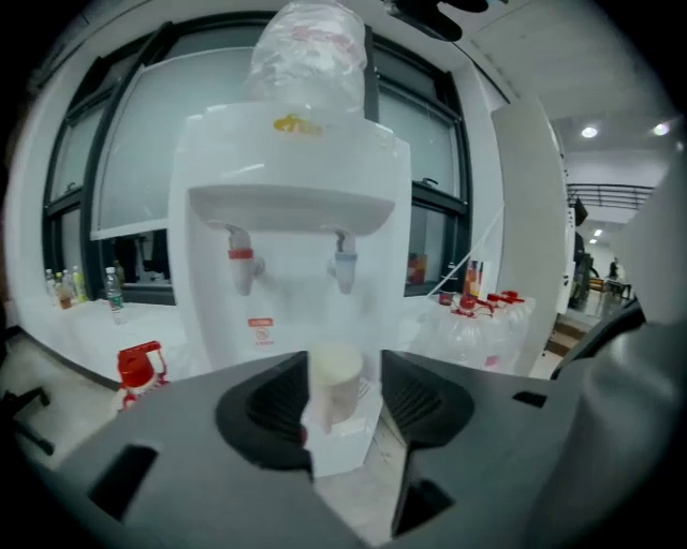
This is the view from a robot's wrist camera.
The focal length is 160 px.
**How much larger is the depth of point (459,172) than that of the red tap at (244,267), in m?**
That's about 0.838 meters.

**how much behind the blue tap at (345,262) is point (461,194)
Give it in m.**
Roughly 0.845 meters farther from the camera.

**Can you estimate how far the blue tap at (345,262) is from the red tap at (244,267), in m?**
Straight line: 0.099 meters.

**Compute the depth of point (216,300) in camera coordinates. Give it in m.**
The camera is 0.166 meters from point (216,300).

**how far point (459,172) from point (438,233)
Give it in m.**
Best guess: 0.537 meters.

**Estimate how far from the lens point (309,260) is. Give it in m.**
It's about 0.204 meters away.

